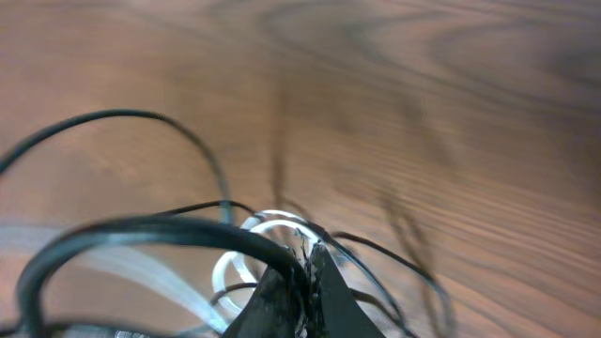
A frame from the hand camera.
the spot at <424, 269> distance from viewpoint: 0.271 m
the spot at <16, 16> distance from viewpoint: 0.560 m
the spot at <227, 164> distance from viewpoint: 0.356 m
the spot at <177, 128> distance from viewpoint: 0.390 m
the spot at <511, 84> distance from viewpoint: 0.278 m
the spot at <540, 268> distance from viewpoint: 0.245 m
